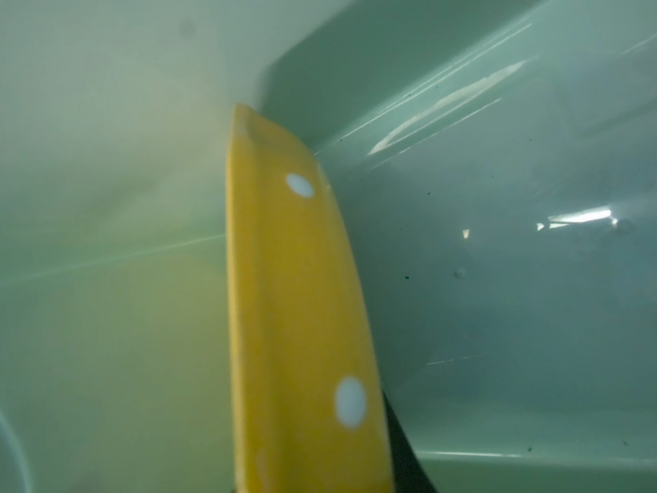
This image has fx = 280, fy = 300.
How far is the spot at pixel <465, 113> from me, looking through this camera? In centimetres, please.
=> 12.7 cm, roughly.
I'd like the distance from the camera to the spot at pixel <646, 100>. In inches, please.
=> 4.0 in or so.
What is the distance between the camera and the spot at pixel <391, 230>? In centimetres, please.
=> Maybe 15.7 cm.
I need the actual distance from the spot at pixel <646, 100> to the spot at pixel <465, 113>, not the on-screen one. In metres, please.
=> It comes to 0.062 m.
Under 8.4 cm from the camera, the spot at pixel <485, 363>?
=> No
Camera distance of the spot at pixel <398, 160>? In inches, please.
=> 5.8 in.
